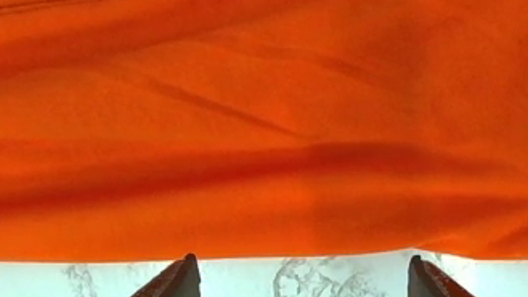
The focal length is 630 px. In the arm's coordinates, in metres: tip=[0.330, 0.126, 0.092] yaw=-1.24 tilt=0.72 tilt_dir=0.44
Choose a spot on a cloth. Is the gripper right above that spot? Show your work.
Cloth: at (254, 26)
Spot straight below the gripper: (322, 217)
Gap right in the image ~ -0.021 m
Gap up in the image ~ 0.063 m
Image right, in the arm's axes = (cos(yaw), sin(yaw)) = (cos(-1.24), sin(-1.24)) = (0.325, -0.946)
Image up, in the arm's axes = (-sin(yaw), cos(yaw)) = (0.946, 0.325)
Move = gap right * image right + gap up * image up = -0.021 * (0.325, -0.946) + 0.063 * (0.946, 0.325) = (0.053, 0.040) m
Target = tip + move = (0.330, 0.126) + (0.053, 0.040) = (0.383, 0.166) m
Length of the move = sqrt(0.053**2 + 0.040**2) = 0.066 m
Lined up (within 0.02 m)? 0.066 >= 0.02, so no
